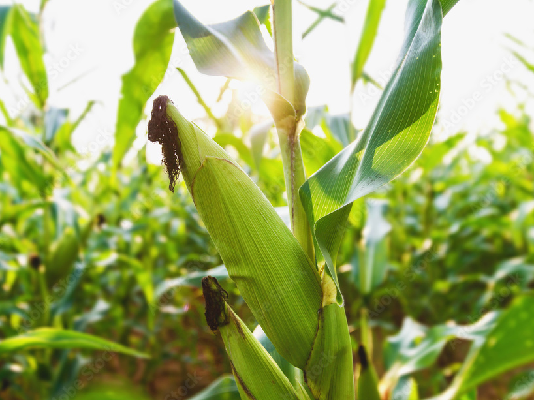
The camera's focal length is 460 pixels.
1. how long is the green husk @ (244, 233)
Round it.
24 cm
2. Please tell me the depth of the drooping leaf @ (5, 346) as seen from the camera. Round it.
68 cm
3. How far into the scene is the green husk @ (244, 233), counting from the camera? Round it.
38 cm
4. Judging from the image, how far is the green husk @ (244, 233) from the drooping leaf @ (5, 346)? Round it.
50 cm
